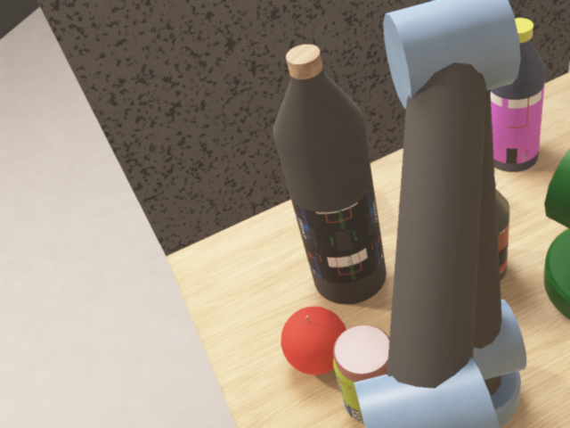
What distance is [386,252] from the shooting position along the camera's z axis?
32.32 inches

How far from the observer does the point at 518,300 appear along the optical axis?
737 millimetres

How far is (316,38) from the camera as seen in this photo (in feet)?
3.293

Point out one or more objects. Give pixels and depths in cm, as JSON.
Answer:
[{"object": "bottle", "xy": [329, 181], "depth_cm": 64.0}]

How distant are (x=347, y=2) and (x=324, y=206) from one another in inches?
17.51

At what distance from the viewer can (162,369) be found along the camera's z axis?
1.845 metres

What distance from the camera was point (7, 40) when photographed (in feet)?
11.232

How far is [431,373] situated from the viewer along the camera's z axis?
14.92 inches

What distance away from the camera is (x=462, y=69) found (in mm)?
415

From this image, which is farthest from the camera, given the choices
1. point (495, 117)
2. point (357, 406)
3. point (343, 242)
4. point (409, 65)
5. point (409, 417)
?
point (495, 117)

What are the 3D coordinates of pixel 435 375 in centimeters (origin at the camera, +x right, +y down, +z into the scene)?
(8.4, 9.1, 37.8)

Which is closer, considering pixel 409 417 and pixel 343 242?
pixel 409 417

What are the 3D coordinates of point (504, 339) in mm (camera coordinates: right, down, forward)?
(188, 107, 576)

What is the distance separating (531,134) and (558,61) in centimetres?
49.6

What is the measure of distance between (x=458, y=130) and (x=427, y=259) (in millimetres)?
81

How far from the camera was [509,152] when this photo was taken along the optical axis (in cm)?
84.8

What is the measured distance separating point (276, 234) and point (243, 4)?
0.320 metres

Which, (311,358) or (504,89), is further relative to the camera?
(504,89)
